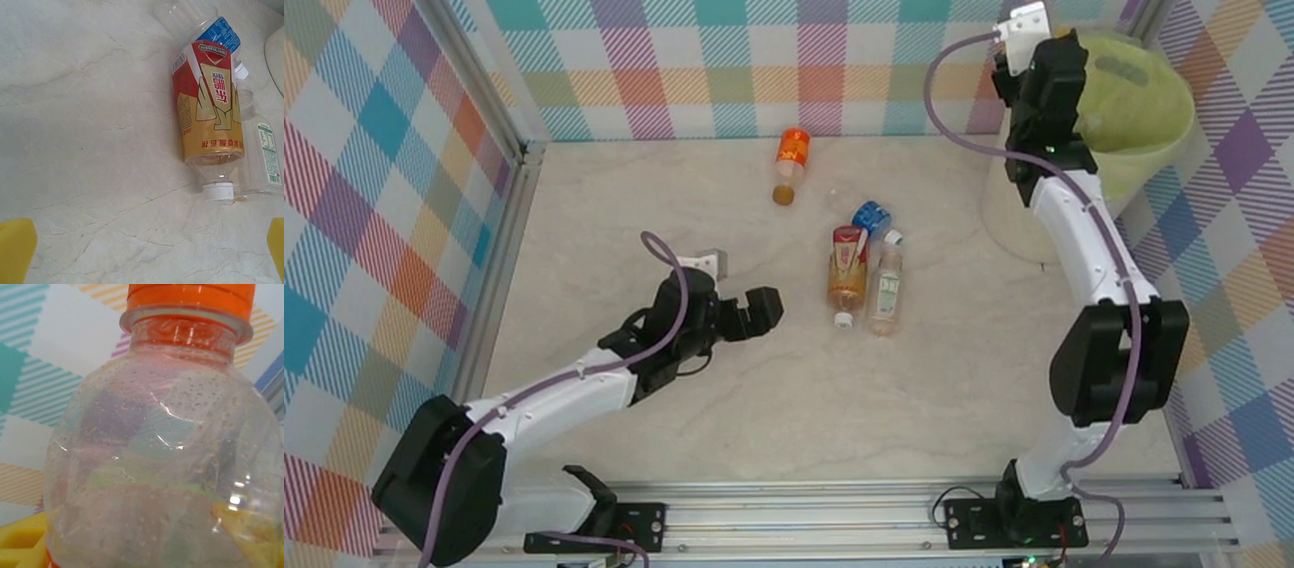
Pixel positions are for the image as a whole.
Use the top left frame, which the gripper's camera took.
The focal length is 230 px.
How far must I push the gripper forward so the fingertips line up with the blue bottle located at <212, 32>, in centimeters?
26.4 cm
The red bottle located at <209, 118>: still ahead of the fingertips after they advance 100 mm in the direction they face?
Yes
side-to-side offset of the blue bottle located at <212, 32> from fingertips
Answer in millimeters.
81 mm to the right
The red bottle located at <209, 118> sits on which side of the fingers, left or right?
Right
